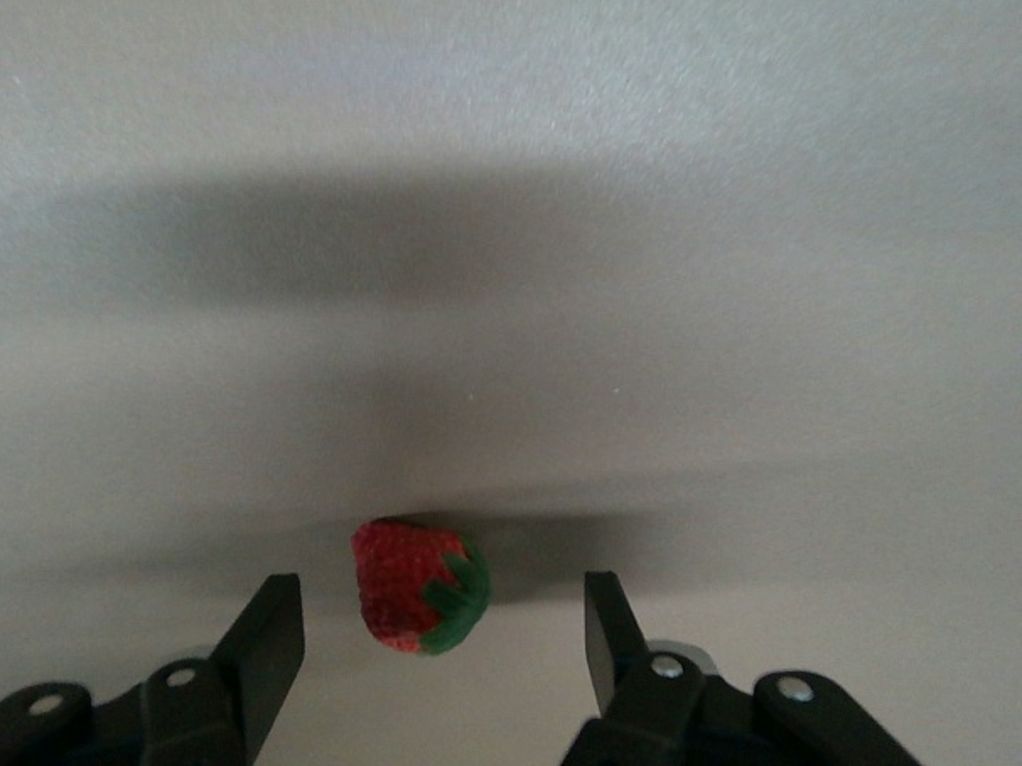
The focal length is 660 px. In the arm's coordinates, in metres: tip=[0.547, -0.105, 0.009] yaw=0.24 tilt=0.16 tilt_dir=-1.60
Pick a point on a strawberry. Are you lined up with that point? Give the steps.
Strawberry: at (424, 579)
Spot straight below the gripper: (443, 601)
Offset right in the picture ≈ -0.005 m
Offset up in the picture ≈ 0.005 m
Picture right, in the arm's axes = (cos(yaw), sin(yaw)) = (cos(0.24), sin(0.24)) = (0.971, 0.238)
Picture up, in the arm's axes = (-sin(yaw), cos(yaw)) = (-0.238, 0.971)
Move = offset right · picture right + offset up · picture up = -0.005 · (0.971, 0.238) + 0.005 · (-0.238, 0.971) = (-0.006, 0.004) m
Goal = tip + move = (0.547, -0.105) + (-0.006, 0.004) = (0.541, -0.101) m
Length of the move = √((-0.006)² + 0.004²) = 0.007 m
Lined up (within 0.02 m)? 0.007 < 0.02, so yes
